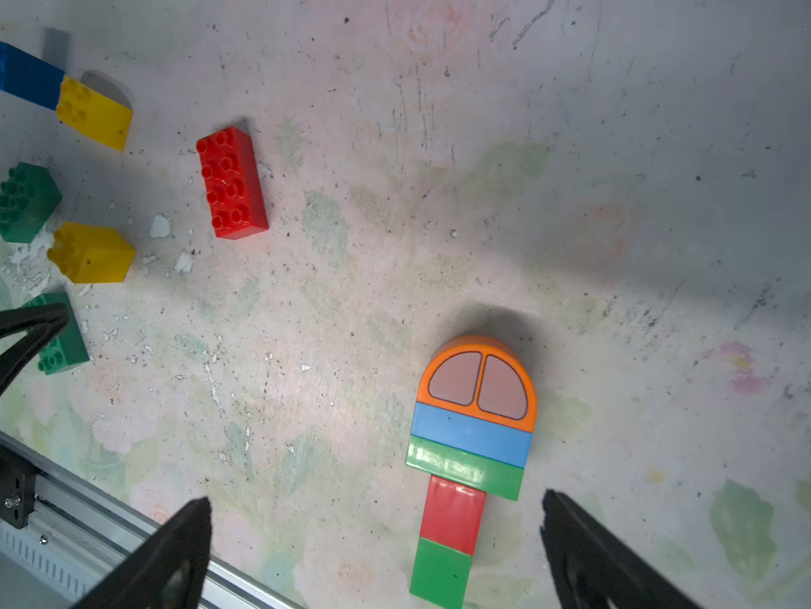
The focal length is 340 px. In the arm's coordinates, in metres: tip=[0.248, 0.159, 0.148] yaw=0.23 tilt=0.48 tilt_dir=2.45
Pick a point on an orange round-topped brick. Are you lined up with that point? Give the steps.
Orange round-topped brick: pixel (477, 381)
Where the gripper would land: (425, 394)
Error right in the image ≈ 0.028 m
Error up in the image ≈ 0.010 m
Image right, in the arm's axes = (cos(yaw), sin(yaw)) = (cos(0.23), sin(0.23)) = (0.974, 0.228)
Image up, in the arm's axes = (-sin(yaw), cos(yaw)) = (-0.228, 0.974)
Move = error right × image right + error up × image up = 0.028 × (0.974, 0.228) + 0.010 × (-0.228, 0.974) = (0.025, 0.016) m
Goal = tip + move = (0.248, 0.159) + (0.025, 0.016) = (0.273, 0.175) m
Length of the move = √(0.025² + 0.016²) = 0.030 m
Lined up (within 0.02 m)? 0.030 ≥ 0.02, so no
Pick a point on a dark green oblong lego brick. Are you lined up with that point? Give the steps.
Dark green oblong lego brick: pixel (440, 576)
Where the gripper would land: (425, 394)
Error right in the image ≈ 0.011 m
Error up in the image ≈ -0.102 m
Image right, in the arm's axes = (cos(yaw), sin(yaw)) = (cos(0.23), sin(0.23)) = (0.974, 0.228)
Image up, in the arm's axes = (-sin(yaw), cos(yaw)) = (-0.228, 0.974)
Move = error right × image right + error up × image up = 0.011 × (0.974, 0.228) + (-0.102) × (-0.228, 0.974) = (0.034, -0.097) m
Goal = tip + move = (0.248, 0.159) + (0.034, -0.097) = (0.282, 0.062) m
Length of the move = √(0.034² + (-0.097)²) = 0.103 m
Lined up (within 0.02 m)? 0.103 ≥ 0.02, so no
